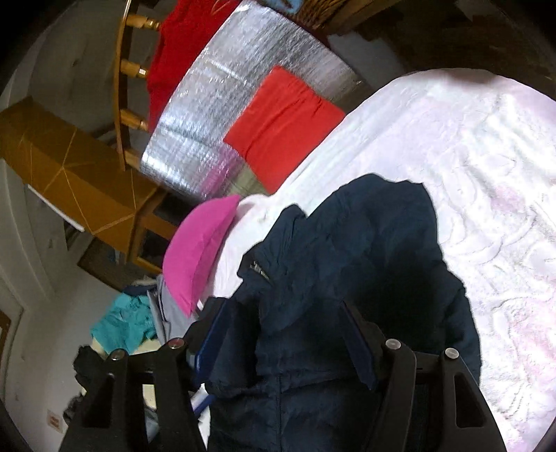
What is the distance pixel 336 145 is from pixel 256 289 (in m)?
0.38

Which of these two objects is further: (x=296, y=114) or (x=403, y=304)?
(x=296, y=114)

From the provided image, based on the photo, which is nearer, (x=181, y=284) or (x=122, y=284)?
(x=181, y=284)

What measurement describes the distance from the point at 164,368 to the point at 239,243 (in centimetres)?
56.0

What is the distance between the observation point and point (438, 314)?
12.3 cm

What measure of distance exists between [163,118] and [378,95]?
85.0cm

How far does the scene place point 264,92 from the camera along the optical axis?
657 mm

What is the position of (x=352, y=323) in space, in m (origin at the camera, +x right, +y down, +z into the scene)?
(0.034, 0.037, 0.091)

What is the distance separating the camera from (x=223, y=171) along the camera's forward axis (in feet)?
3.11

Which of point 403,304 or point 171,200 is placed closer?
point 403,304

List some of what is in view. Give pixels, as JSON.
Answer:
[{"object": "white textured bedspread", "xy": [487, 180]}]

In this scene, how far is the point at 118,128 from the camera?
0.75m

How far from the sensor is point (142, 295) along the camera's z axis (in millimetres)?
879

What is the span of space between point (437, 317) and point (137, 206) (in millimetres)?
1119

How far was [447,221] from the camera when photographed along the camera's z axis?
0.18 metres

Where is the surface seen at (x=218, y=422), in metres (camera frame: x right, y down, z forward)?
(-0.122, 0.345, 0.292)

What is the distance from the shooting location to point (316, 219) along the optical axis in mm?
326

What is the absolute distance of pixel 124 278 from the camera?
3305 millimetres
